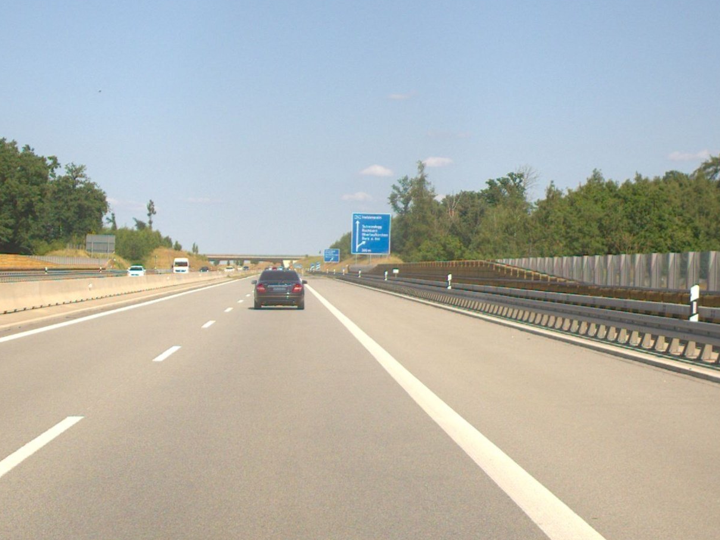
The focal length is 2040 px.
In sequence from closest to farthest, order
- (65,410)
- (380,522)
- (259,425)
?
(380,522)
(259,425)
(65,410)

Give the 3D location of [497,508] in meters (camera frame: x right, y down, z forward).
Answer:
(0.86, 1.47, 12.69)

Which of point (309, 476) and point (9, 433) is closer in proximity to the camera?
point (309, 476)

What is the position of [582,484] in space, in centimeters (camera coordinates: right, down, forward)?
(153, 147, 1411)

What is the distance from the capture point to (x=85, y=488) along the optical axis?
13.7 metres

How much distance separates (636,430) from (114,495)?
6835 millimetres

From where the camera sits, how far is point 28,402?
2163cm

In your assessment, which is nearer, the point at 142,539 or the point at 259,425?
the point at 142,539

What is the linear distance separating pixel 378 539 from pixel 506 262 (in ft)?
220

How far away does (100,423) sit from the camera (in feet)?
62.2

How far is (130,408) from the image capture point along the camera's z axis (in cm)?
2086

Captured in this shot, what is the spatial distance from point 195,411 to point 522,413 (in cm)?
334

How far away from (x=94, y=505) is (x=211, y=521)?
38.9 inches

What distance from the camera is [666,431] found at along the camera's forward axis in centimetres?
1869

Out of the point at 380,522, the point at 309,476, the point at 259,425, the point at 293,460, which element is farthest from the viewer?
the point at 259,425

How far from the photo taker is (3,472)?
47.9 feet

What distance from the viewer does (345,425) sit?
1908 centimetres

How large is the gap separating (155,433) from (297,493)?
479 cm

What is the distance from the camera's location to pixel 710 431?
18.7 metres

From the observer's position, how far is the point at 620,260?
5147 cm

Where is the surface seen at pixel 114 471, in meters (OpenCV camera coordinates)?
(-1.78, 1.45, 14.80)

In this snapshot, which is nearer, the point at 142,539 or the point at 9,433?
the point at 142,539

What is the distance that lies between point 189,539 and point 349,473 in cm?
373
